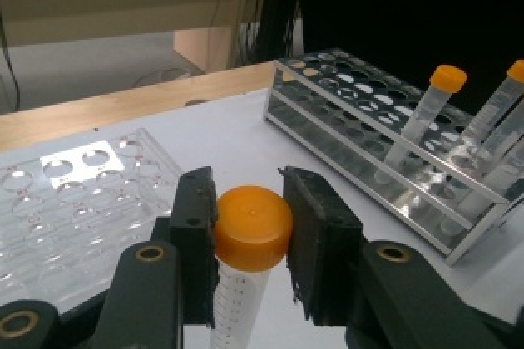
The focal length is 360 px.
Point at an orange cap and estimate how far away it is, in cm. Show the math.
Location: (448, 78)
Endpoints: (435, 72), (462, 85)
Apparent span = √((462 − 435)² + (85 − 72)²) = 30 px
Physical span ≈ 2.0 cm
Depth = focal length × physical span / apparent span = 360 × 2.0 / 30 = 24.0 cm
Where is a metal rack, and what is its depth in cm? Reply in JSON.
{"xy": [340, 105], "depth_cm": 32.9}
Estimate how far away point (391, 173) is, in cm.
30.8
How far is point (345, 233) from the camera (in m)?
0.076
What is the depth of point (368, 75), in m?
0.373
